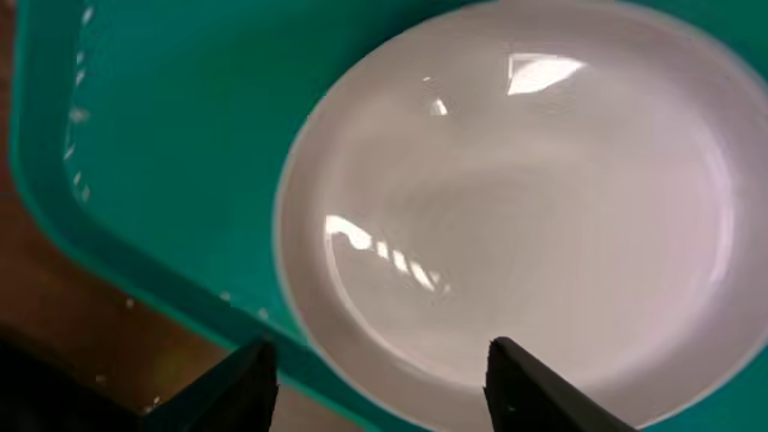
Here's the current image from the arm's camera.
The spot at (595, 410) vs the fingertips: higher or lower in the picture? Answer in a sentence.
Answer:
The spot at (595, 410) is lower in the picture.
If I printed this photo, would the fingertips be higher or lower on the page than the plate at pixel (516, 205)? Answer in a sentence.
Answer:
The fingertips are lower in the photo.
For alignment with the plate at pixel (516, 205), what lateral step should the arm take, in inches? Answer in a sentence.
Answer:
The lateral move that lines the hand up with the plate at pixel (516, 205) is 2.2 inches to the right.
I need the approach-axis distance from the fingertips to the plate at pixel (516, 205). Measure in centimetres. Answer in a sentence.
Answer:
The approach-axis offset between the TCP and the plate at pixel (516, 205) is 7.5 centimetres.
